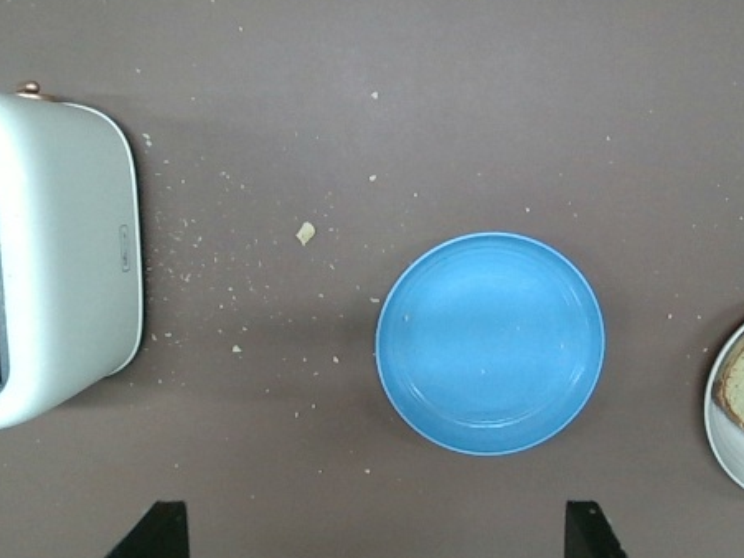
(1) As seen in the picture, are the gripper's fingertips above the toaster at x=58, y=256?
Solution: No.
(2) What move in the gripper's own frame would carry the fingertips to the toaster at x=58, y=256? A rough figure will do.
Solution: 9 inches left, 2 inches up, 10 inches forward.
